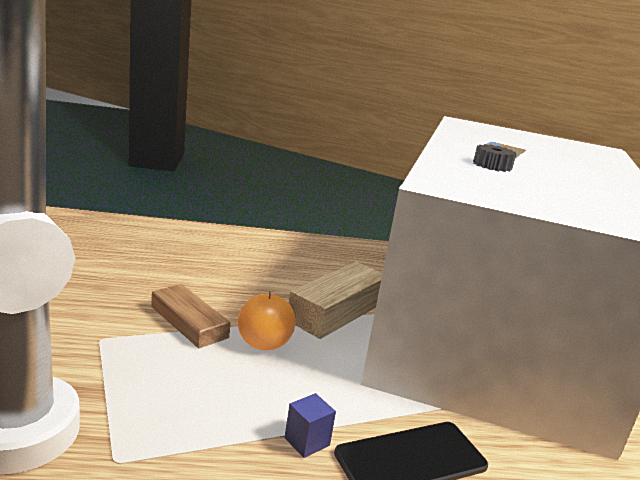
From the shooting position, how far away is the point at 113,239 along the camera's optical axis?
995 millimetres

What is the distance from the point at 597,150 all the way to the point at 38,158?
0.82 meters

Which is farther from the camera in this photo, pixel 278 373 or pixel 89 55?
pixel 89 55

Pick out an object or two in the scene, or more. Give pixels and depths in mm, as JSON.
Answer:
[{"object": "block", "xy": [335, 299], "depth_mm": 806}, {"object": "phone", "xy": [412, 455], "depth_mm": 611}]

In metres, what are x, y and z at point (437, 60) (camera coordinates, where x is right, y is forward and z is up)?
(0.743, 3.818, 1.135)

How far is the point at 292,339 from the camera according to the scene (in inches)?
31.07

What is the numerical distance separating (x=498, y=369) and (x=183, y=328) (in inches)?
14.98

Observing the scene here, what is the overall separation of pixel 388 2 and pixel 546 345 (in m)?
3.60

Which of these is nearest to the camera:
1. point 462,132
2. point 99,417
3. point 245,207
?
point 99,417

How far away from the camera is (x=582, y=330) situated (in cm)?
61.8

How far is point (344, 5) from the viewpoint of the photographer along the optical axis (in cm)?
396.3

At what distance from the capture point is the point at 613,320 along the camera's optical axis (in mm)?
605

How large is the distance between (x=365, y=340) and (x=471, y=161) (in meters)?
0.27

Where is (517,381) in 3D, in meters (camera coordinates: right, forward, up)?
(0.215, 0.658, -0.154)

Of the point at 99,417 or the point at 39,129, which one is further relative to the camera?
the point at 99,417

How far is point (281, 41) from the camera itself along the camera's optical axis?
422.9 centimetres

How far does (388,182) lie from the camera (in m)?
4.06

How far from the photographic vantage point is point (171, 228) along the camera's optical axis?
106.7 cm
